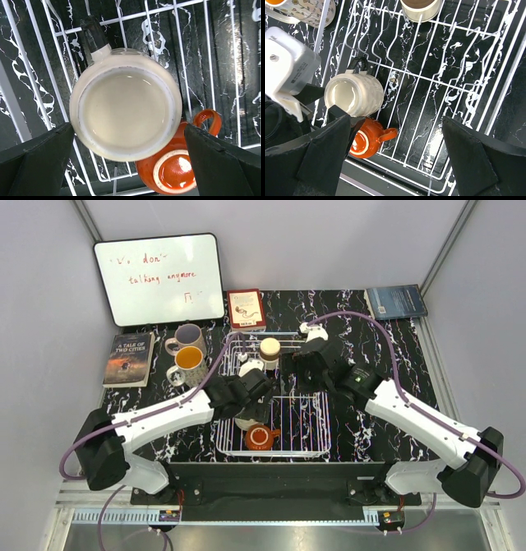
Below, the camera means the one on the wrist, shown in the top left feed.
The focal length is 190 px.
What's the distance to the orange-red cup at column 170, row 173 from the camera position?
18cm
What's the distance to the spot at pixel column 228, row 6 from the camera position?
22cm
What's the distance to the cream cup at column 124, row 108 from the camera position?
13cm
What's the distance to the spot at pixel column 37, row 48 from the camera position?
23cm
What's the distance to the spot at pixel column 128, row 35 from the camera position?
23cm
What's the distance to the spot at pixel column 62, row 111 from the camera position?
25cm
